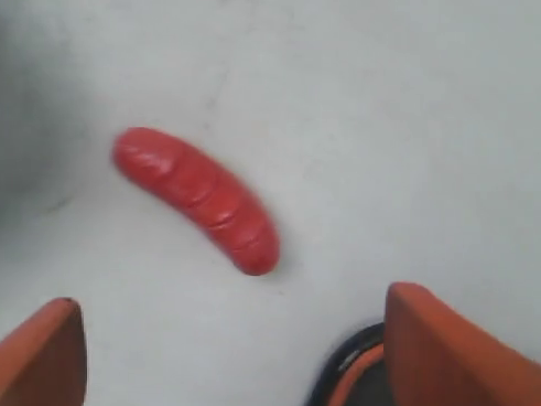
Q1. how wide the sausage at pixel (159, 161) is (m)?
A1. 0.027m

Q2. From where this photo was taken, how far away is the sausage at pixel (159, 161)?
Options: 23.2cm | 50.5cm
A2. 23.2cm

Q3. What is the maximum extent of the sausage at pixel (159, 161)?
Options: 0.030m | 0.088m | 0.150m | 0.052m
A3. 0.088m

